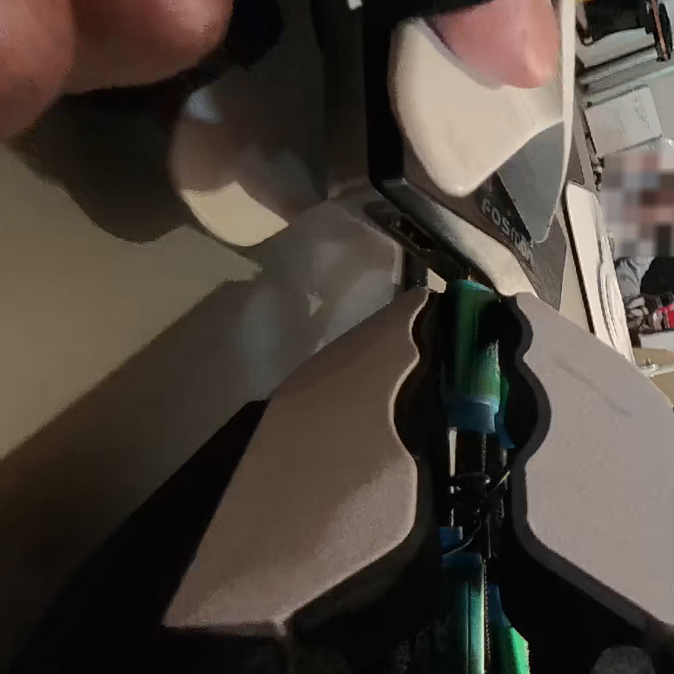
[request] Seen from the camera, which is farther off, point (393, 644) or point (107, 352)?
[reply] point (107, 352)
[request] Seen from the camera, which is farther off, point (327, 215) or point (122, 234)?
[reply] point (327, 215)
[request] Seen from the camera, which is farther off, point (568, 94) or point (525, 27)?
[reply] point (568, 94)
